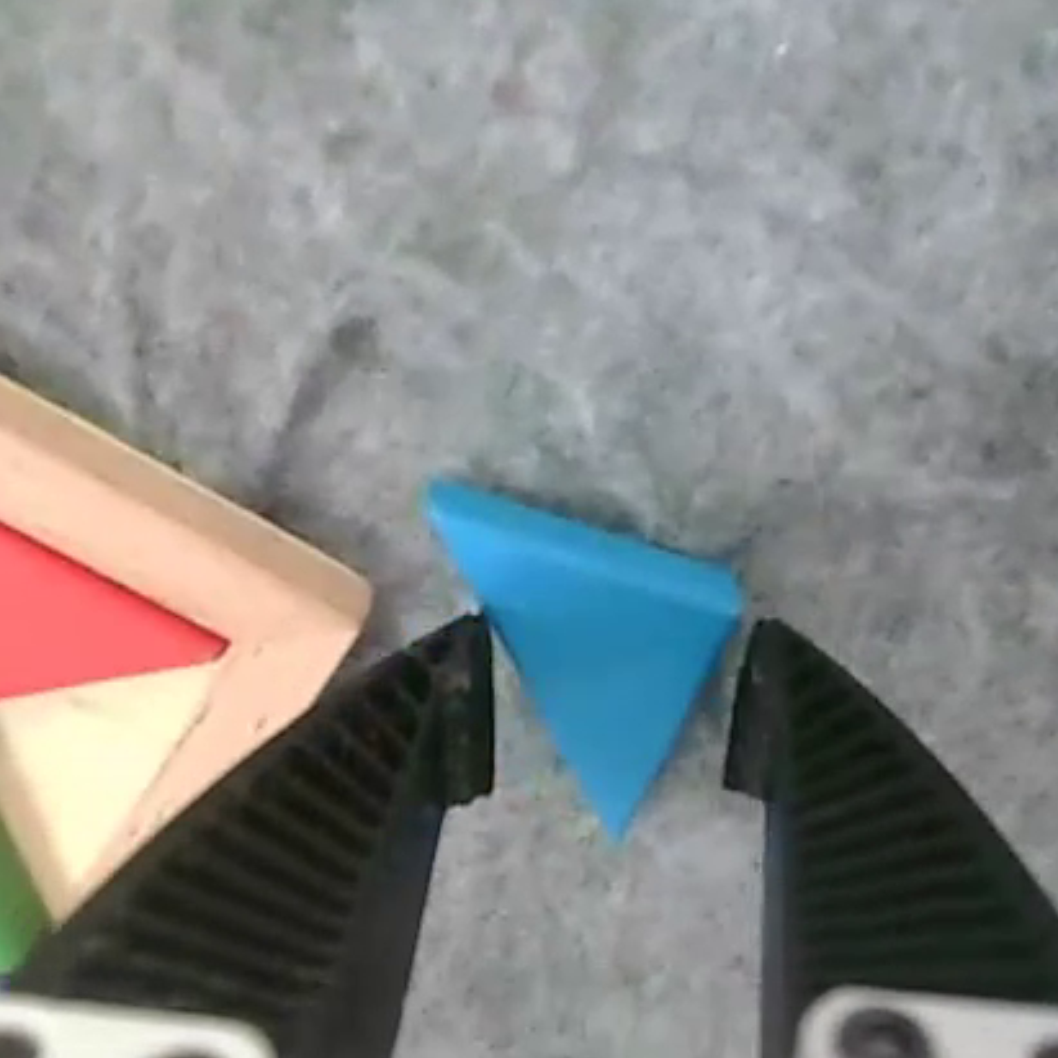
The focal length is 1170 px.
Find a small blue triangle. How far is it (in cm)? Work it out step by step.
Location: (613, 626)
Edges: (514, 666), (703, 561)
Size in the image = sqrt((703 - 514)^2 + (666 - 561)^2) = 216 px
Real size: about 2.4 cm
Distance from the camera = focal length * real size / size in the image = 1170 * 2.4 / 216 = 13.0 cm
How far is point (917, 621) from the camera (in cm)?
13.7
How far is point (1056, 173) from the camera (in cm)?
11.7
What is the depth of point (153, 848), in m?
0.09
